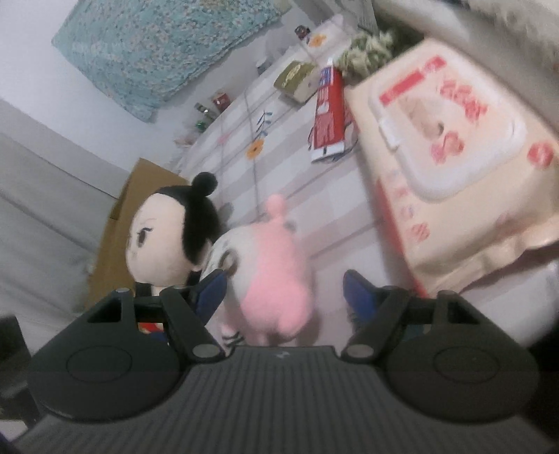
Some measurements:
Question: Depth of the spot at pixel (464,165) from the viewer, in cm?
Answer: 10.3 centimeters

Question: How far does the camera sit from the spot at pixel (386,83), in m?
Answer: 0.159 meters

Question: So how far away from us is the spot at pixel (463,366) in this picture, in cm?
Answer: 4.4 centimeters

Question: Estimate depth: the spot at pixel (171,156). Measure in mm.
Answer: 1582 millimeters

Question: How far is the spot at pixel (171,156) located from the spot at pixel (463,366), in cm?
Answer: 177.9 centimeters

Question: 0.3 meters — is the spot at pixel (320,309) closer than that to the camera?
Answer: yep

